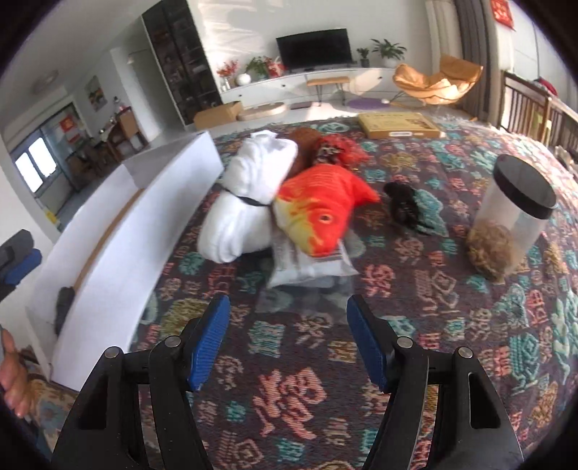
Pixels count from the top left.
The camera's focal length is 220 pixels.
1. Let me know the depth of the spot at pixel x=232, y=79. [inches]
93.1 in or so.
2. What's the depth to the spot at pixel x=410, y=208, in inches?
It's 9.2 in away.
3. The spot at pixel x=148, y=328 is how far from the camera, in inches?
Maybe 8.9 in.
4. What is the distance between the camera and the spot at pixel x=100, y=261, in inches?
7.5 in.
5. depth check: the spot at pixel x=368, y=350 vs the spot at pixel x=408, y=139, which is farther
I think the spot at pixel x=408, y=139.
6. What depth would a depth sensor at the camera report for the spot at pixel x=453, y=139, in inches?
Its depth is about 14.2 in.
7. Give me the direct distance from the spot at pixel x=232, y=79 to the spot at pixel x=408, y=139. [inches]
Around 115.3 in, point to point.
